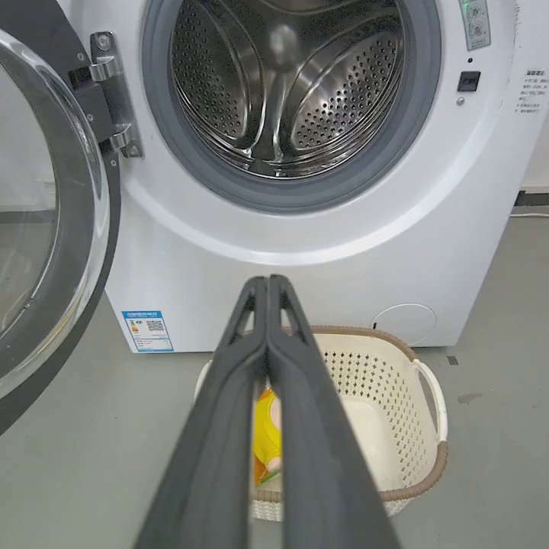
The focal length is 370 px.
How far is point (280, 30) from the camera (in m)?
0.69
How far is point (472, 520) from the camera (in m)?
0.49
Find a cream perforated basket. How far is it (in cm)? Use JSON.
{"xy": [377, 368], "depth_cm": 58.7}
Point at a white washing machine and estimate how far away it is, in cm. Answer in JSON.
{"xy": [407, 78], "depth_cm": 43.0}
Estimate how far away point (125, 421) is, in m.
0.64
